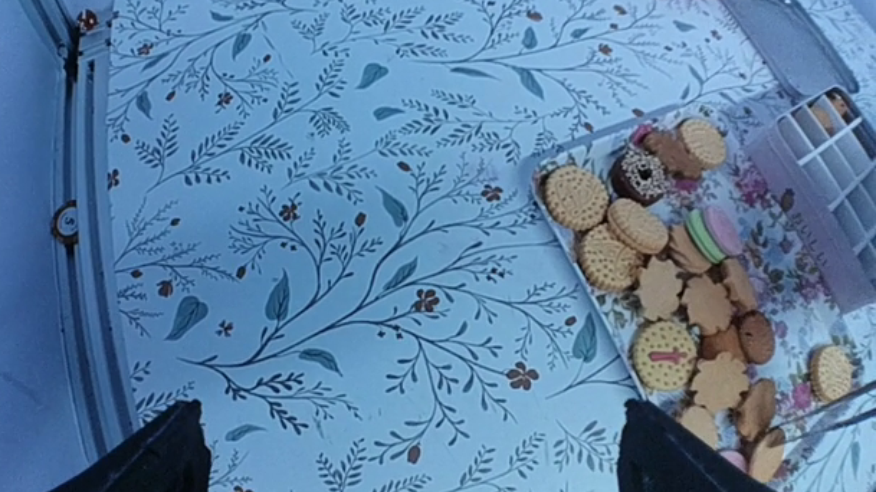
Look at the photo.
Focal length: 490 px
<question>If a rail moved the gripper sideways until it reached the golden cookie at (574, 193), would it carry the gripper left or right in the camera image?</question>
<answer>right</answer>
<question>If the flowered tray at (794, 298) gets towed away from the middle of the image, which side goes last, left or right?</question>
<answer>left</answer>
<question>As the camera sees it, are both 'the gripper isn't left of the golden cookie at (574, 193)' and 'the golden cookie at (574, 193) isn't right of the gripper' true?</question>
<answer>no</answer>
